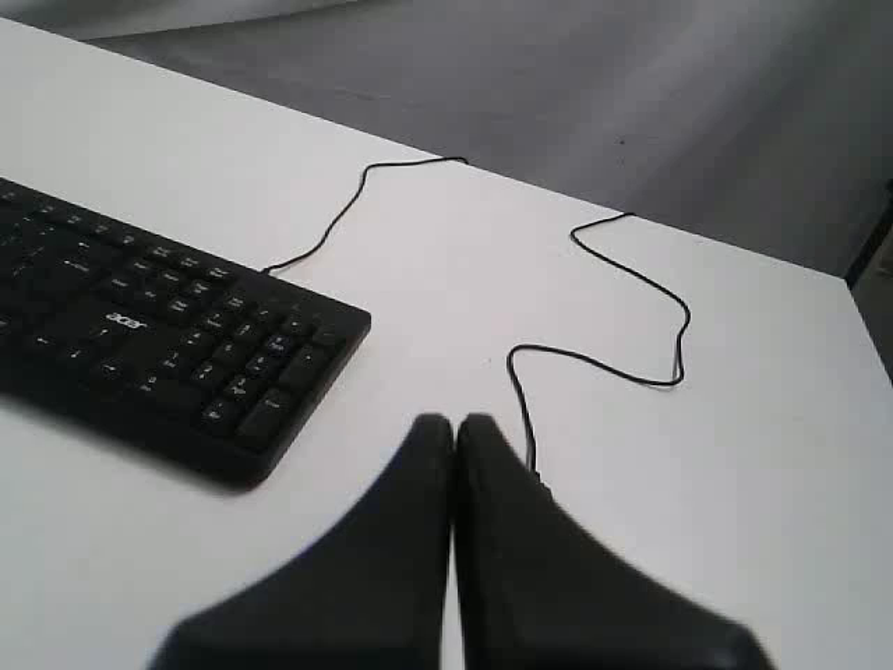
Quick check: fingertips to the keyboard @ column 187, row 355, along the approach axis, how far? (in inches) No need to be exact. Say it as you would aloud. nine inches
sideways move needed to align with the keyboard? (in inches) No need to be exact. Say it as you would aloud. left five inches
